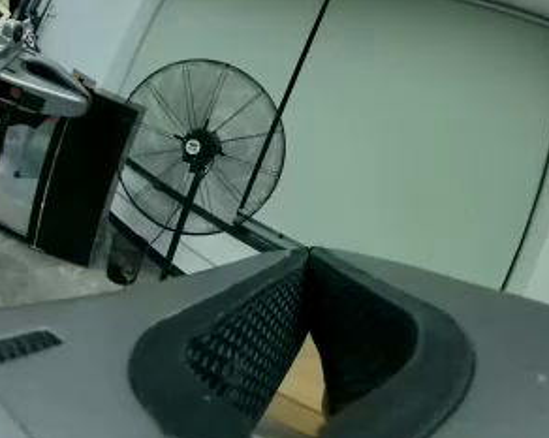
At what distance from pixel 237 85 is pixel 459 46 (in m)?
1.43

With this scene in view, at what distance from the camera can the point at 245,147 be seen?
124.6cm

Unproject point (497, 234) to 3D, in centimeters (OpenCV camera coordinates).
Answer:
(128.2, 18.1, 143.7)

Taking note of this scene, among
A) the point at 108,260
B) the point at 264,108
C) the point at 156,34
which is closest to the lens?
the point at 264,108

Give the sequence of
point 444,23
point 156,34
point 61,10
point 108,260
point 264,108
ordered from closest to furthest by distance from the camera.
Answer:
point 264,108 < point 444,23 < point 108,260 < point 156,34 < point 61,10

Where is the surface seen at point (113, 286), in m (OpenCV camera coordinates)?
(-0.985, 0.464, 1.769)

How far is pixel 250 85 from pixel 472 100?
133.8 centimetres

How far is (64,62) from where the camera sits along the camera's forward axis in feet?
8.51

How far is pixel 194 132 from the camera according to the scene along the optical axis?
48.21 inches

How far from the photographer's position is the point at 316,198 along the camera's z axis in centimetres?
182.9

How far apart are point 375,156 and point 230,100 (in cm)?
95.9

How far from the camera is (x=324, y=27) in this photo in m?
1.63

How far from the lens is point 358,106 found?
163.4cm

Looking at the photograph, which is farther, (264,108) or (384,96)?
(384,96)

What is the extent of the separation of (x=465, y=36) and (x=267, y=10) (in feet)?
4.89

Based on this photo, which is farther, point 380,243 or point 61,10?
point 61,10

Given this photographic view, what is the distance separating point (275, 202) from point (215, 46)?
135.1 cm

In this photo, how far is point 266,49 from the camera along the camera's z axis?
1825 millimetres

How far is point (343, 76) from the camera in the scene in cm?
163.9

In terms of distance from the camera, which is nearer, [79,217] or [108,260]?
[79,217]

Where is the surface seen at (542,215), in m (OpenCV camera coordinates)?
(1.468, 0.106, 1.237)

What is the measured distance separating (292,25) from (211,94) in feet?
3.52

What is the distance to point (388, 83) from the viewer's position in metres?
1.53
